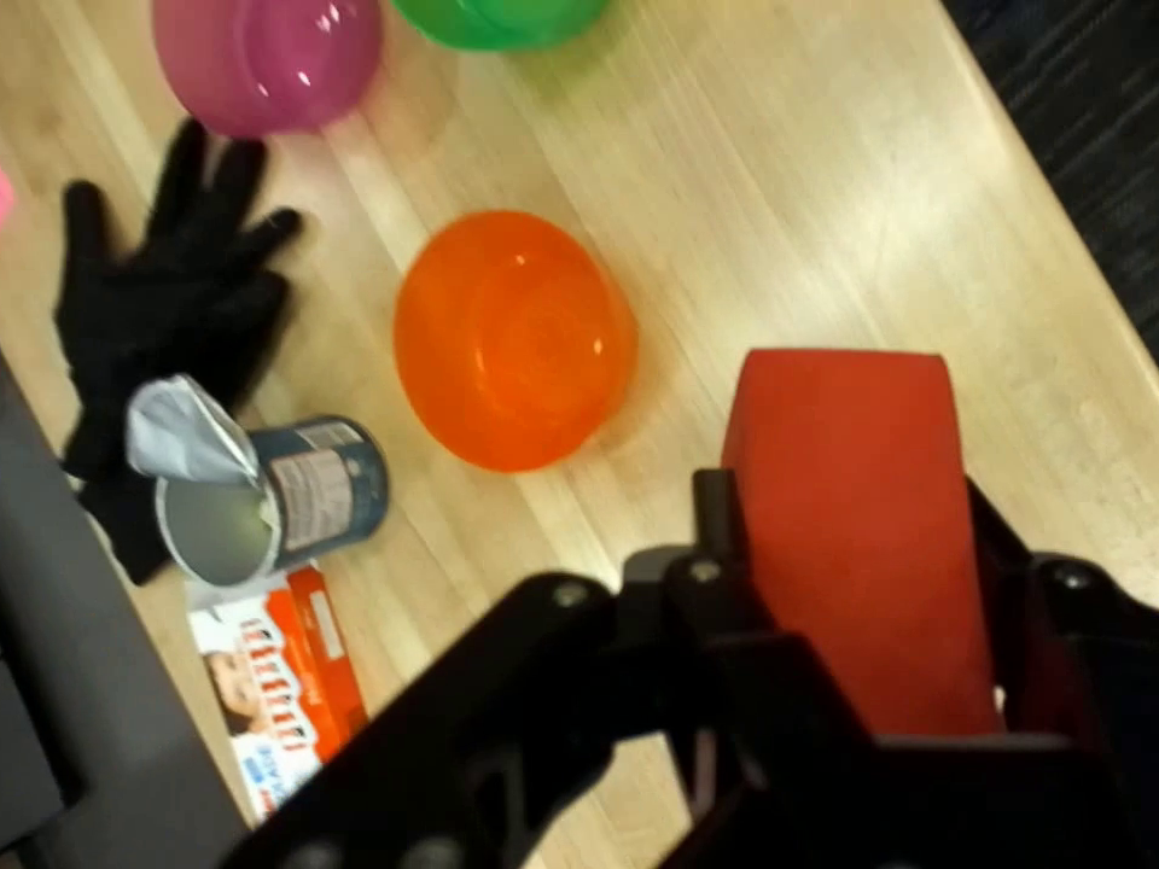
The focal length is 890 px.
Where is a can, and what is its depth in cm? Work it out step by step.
Pixel: (245, 529)
Endpoints: (249, 432), (297, 565)
Size in the image = sqrt((297 - 249)^2 + (565 - 432)^2) = 141 px
True size: about 7.1 cm
Depth = focal length * true size / size in the image = 890 * 7.1 / 141 = 44.8 cm
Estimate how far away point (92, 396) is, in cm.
52.7
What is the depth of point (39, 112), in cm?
56.6
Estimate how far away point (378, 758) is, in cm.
8.8
